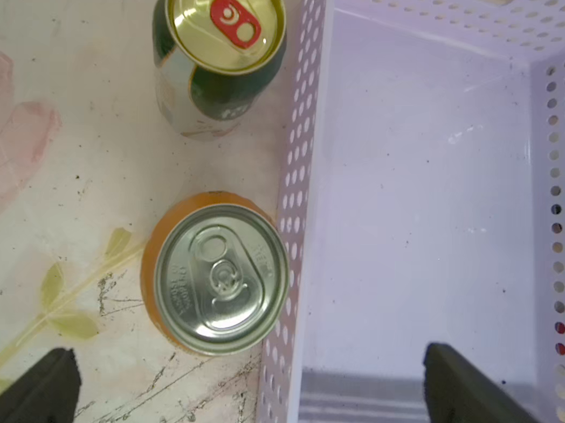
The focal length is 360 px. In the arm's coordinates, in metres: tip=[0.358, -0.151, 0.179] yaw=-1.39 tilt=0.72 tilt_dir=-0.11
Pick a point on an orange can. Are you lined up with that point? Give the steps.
Orange can: pixel (222, 278)
Going straight down, the gripper lands at: (219, 328)
Error right in the picture ~ 0.000 m
Error up in the picture ~ 0.017 m
Picture right, in the arm's axes = (cos(yaw), sin(yaw)) = (cos(-1.39), sin(-1.39)) = (0.180, -0.984)
Picture up, in the arm's axes = (-sin(yaw), cos(yaw)) = (0.984, 0.180)
Move = error right * picture right + error up * picture up = 0.000 * (0.180, -0.984) + 0.017 * (0.984, 0.180) = (0.017, 0.003) m
Goal = tip + move = (0.358, -0.151) + (0.017, 0.003) = (0.375, -0.148) m
Length of the move = sqrt(0.017**2 + 0.003**2) = 0.017 m
Lined up (within 0.02 m)? 0.017 < 0.02, so yes
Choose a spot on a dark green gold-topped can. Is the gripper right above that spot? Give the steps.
Dark green gold-topped can: pixel (222, 36)
Going straight down, the gripper lands at: (219, 328)
Error right in the picture ~ -0.002 m
Error up in the picture ~ 0.114 m
Picture right, in the arm's axes = (cos(yaw), sin(yaw)) = (cos(-1.39), sin(-1.39)) = (0.180, -0.984)
Picture up, in the arm's axes = (-sin(yaw), cos(yaw)) = (0.984, 0.180)
Move = error right * picture right + error up * picture up = -0.002 * (0.180, -0.984) + 0.114 * (0.984, 0.180) = (0.112, 0.022) m
Goal = tip + move = (0.358, -0.151) + (0.112, 0.022) = (0.470, -0.129) m
Length of the move = sqrt(0.112**2 + 0.022**2) = 0.114 m
Lined up (within 0.02 m)? 0.114 >= 0.02, so no
